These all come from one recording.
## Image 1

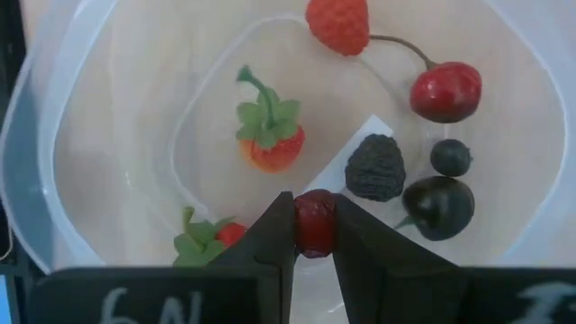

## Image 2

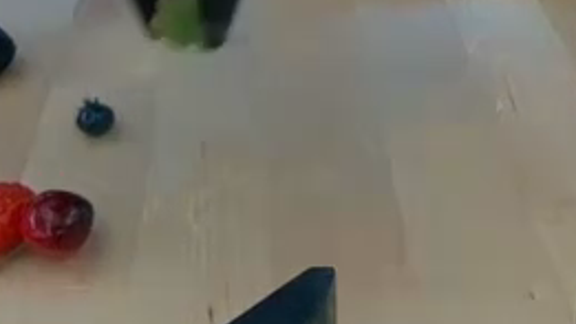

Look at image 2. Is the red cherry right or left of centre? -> left
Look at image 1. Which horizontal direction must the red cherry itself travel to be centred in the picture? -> left
